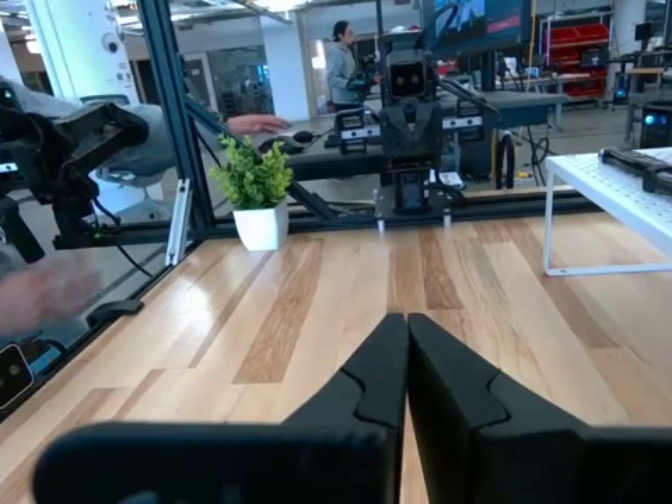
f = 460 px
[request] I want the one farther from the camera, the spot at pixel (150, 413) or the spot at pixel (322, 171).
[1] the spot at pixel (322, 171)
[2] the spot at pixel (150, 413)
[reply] [1]
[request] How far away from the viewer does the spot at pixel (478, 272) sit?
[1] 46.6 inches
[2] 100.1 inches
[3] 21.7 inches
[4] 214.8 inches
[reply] [3]
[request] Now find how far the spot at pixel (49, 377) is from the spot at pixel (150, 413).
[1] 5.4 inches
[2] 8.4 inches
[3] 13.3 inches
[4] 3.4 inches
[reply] [1]
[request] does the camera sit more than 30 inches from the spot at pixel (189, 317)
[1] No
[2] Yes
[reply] [1]
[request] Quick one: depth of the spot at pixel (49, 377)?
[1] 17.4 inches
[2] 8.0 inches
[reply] [1]
